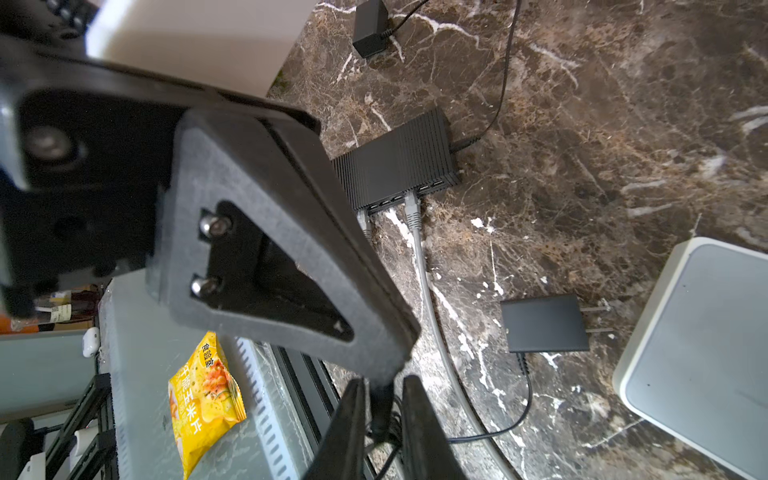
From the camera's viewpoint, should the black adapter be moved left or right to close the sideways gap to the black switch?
left
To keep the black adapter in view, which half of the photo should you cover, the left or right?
left
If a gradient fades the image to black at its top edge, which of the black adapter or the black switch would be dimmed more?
the black switch
